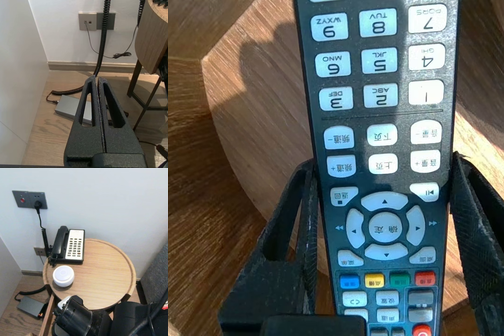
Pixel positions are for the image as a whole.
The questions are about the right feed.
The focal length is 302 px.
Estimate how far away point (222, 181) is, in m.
0.183
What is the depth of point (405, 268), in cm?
10.6
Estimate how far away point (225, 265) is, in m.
0.157
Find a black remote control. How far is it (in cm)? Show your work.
Pixel: (382, 93)
Endpoints: (318, 168), (449, 168)
Size in pixels = 449 - 318 = 131 px
Real size ≈ 4.1 cm
Depth = focal length · real size / size in pixels = 302 · 4.1 / 131 = 9.5 cm
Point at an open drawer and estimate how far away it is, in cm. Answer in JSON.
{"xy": [254, 122], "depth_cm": 18.8}
